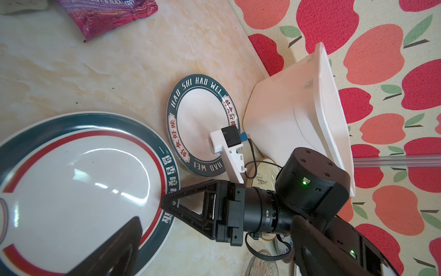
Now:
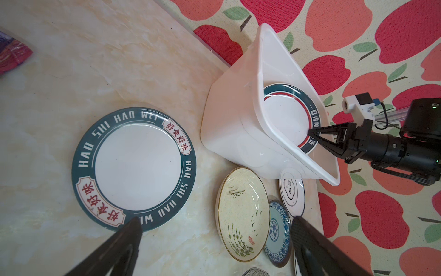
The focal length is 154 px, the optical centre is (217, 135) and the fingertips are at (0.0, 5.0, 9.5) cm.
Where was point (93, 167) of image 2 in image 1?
[177, 109]
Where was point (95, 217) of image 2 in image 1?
[175, 147]
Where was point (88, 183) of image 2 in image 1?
[173, 120]
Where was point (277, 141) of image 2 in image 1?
[323, 134]
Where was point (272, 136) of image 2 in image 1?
[322, 127]
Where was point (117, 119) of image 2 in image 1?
[196, 81]
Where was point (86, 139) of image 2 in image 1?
[178, 86]
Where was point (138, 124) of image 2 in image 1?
[207, 90]
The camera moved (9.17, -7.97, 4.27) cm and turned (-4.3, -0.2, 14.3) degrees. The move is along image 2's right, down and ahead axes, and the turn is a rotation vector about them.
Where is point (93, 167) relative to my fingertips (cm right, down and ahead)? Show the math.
In image 1: (177, 109)
Lens distortion: small
Without the rotation = (177, 109) rotated by (4.3, 0.2, -14.3) degrees = (170, 108)
Parallax in x = 170 - 93 = 77 px
Pixels from centre = 170 - 217 = -47 px
Depth = (focal length · move right - pixels from centre · move ahead) / parallax = (154 · 9.17 - (-47) · 4.27) / 77 = (1412.18 - (-200.69)) / 77 = 1612.87 / 77 = 20.9 cm
Right of the camera ≈ -16.8 cm
Down from the camera ≈ 4.0 cm
From the fingertips = (right, down, depth) - fingertips = (-16.8, 4.0, 20.9) - (0.0, 5.0, 9.5) = (-16.8, -1.0, 11.4) cm
Between the fingers? no
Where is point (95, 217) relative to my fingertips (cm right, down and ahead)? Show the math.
In image 1: (175, 147)
Lens distortion: small
Without the rotation = (175, 147) rotated by (4.3, 0.2, -14.3) degrees = (179, 145)
Parallax in x = 179 - 95 = 84 px
Pixels from centre = 179 - 217 = -38 px
Depth = (focal length · move right - pixels from centre · move ahead) / parallax = (154 · 9.17 - (-38) · 4.27) / 84 = (1412.18 - (-162.26)) / 84 = 1574.44 / 84 = 18.7 cm
Right of the camera ≈ -14.8 cm
Down from the camera ≈ 9.3 cm
From the fingertips = (right, down, depth) - fingertips = (-14.8, 9.3, 18.7) - (0.0, 5.0, 9.5) = (-14.8, 4.3, 9.2) cm
Between the fingers? no
